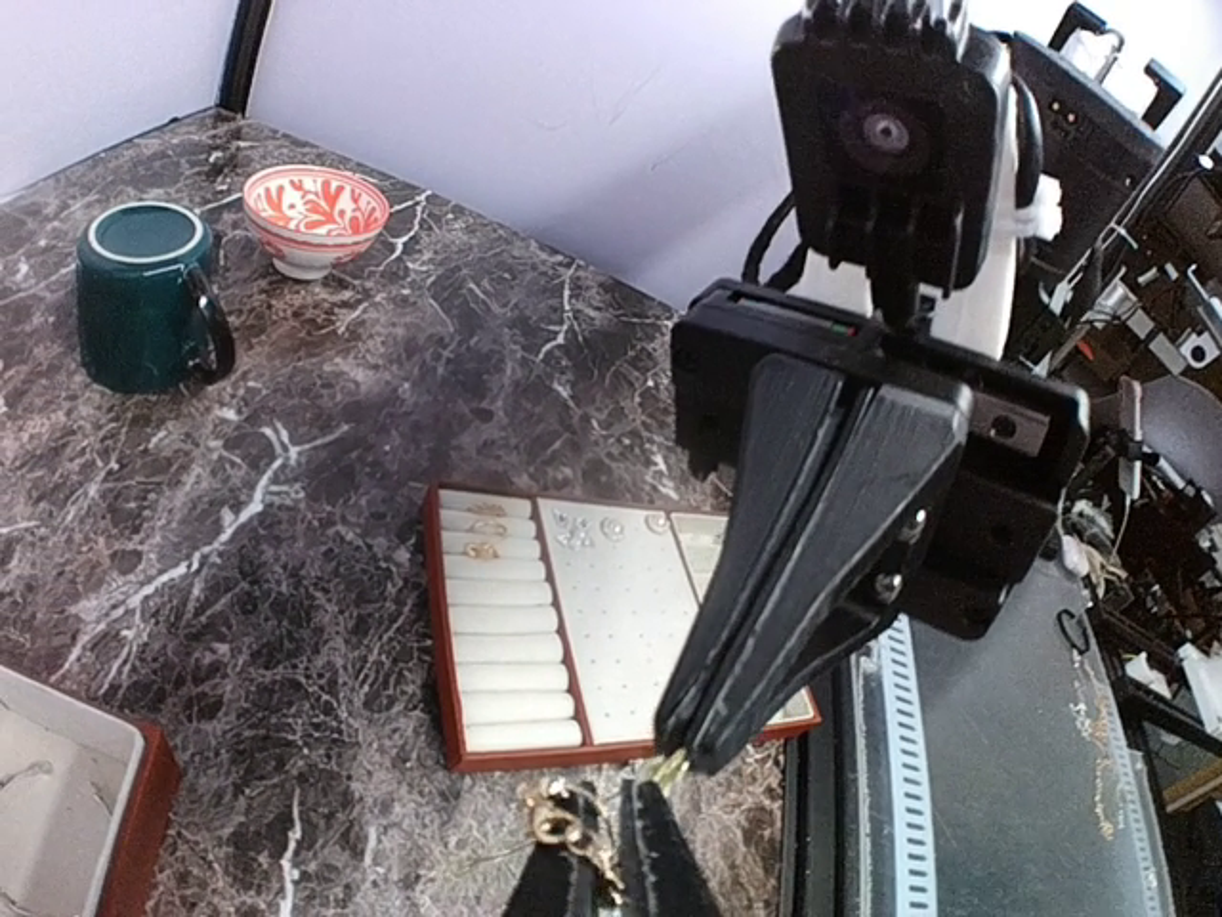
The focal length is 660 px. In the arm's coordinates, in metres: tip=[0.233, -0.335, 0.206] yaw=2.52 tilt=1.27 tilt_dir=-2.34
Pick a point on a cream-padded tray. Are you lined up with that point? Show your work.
Cream-padded tray: pixel (571, 746)
Where the gripper would land if lowered straight down: below the picture
Gap right in the picture ≈ 0.062 m
Gap up in the picture ≈ 0.086 m
Picture right, in the arm's axes = (cos(yaw), sin(yaw)) = (cos(2.52), sin(2.52)) = (-0.813, 0.582)
Picture up, in the arm's axes = (-sin(yaw), cos(yaw)) = (-0.582, -0.813)
Move = gap right · picture right + gap up · picture up = 0.062 · (-0.813, 0.582) + 0.086 · (-0.582, -0.813) = (-0.100, -0.034) m
Target = tip + move = (0.233, -0.335) + (-0.100, -0.034) = (0.133, -0.369) m
Distance to move = √((-0.100)² + (-0.034)²) = 0.106 m
Lined up (within 0.02 m)? 0.106 ≥ 0.02, so no
